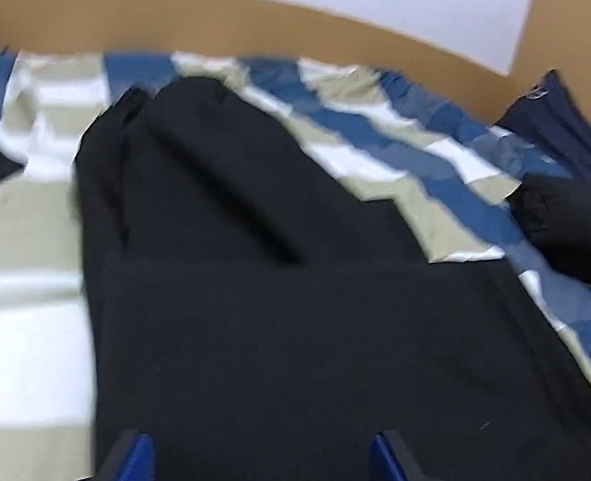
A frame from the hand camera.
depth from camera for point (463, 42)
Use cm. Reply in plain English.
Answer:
The range from the camera to point (463, 42) is 116.0 centimeters.
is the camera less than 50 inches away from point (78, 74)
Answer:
yes
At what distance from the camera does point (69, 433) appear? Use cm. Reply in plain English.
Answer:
The z-distance from the camera to point (69, 433) is 14.5 centimeters.
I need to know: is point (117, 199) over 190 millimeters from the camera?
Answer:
yes
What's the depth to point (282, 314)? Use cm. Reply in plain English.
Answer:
From the lens, point (282, 314) is about 18.0 centimeters away.
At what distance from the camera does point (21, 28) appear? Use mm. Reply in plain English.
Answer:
From where the picture was taken, point (21, 28) is about 807 millimeters away.
